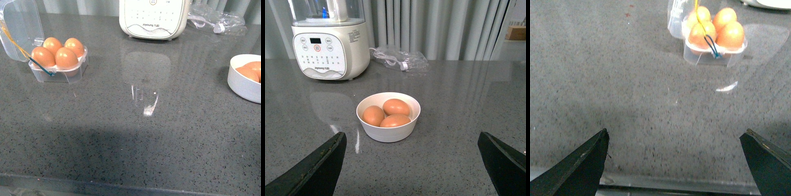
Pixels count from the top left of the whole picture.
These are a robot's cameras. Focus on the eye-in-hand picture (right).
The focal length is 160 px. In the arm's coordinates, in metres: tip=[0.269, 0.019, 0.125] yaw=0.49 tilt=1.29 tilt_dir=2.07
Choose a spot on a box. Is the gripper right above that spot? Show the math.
Box: pixel (701, 58)
Where the gripper would land: (667, 180)
Gap right in the image ~ 0.057 m
Gap up in the image ~ 0.177 m
Image right, in the arm's axes = (cos(yaw), sin(yaw)) = (cos(0.49), sin(0.49)) = (0.882, 0.471)
Image up, in the arm's axes = (-sin(yaw), cos(yaw)) = (-0.471, 0.882)
Move = gap right * image right + gap up * image up = 0.057 * (0.882, 0.471) + 0.177 * (-0.471, 0.882) = (-0.033, 0.183) m
New position = tip + move = (0.269, 0.019) + (-0.033, 0.183) = (0.236, 0.202) m
Distance to move = sqrt((-0.033)**2 + 0.183**2) = 0.186 m
Lined up (within 0.02 m)? 0.186 >= 0.02, so no
